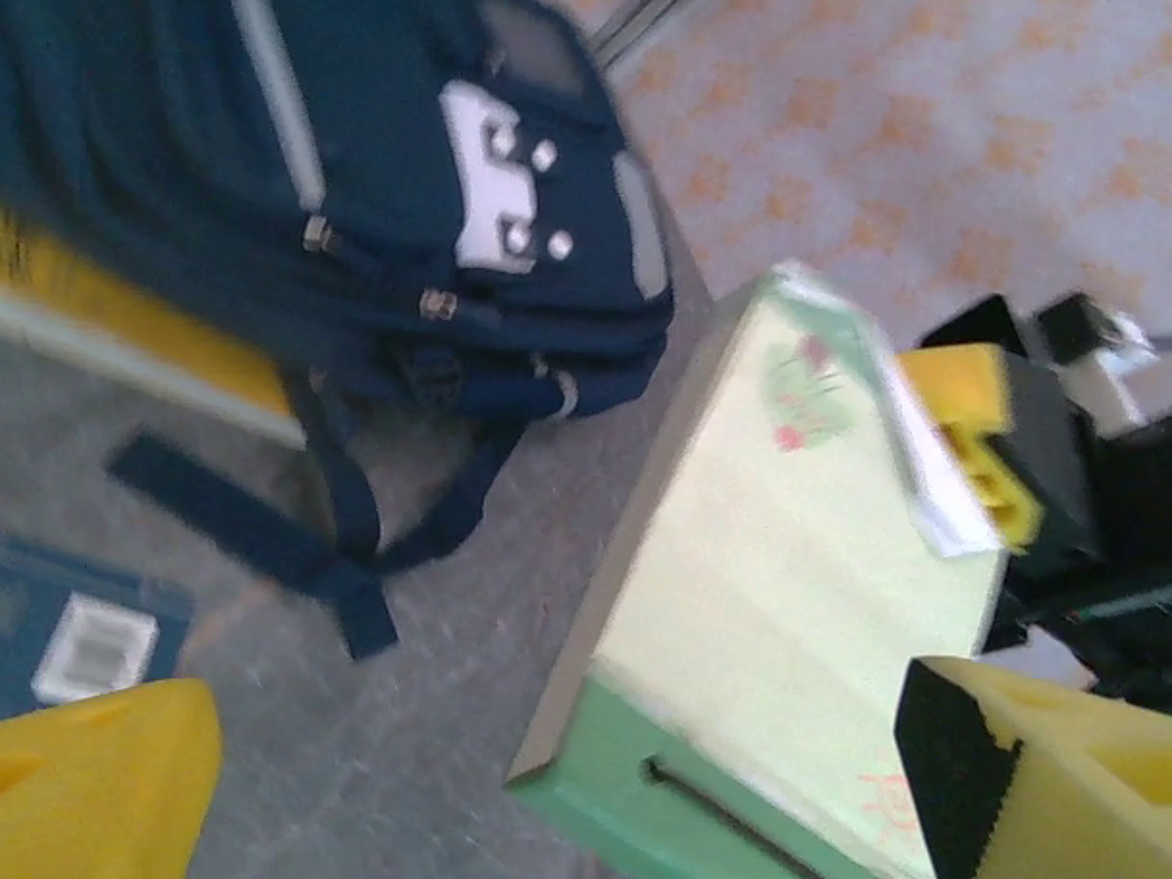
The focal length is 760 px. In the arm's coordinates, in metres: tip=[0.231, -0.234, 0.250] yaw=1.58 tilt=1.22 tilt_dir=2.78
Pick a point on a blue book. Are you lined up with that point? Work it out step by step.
Blue book: at (43, 627)
Where the gripper would land if lowered vertically: (32, 853)
Offset right in the image: about -0.022 m
Offset up in the image: about 0.063 m
Image right, in the arm's axes = (cos(yaw), sin(yaw)) = (cos(1.58), sin(1.58)) = (-0.009, 1.000)
Image up, in the arm's axes = (-sin(yaw), cos(yaw)) = (-1.000, -0.009)
Move = offset right * image right + offset up * image up = -0.022 * (-0.009, 1.000) + 0.063 * (-1.000, -0.009) = (-0.063, -0.023) m
Goal = tip + move = (0.231, -0.234) + (-0.063, -0.023) = (0.168, -0.257) m
Length of the move = sqrt((-0.063)^2 + (-0.023)^2) = 0.067 m
Lined up (within 0.02 m)? 0.067 >= 0.02, so no
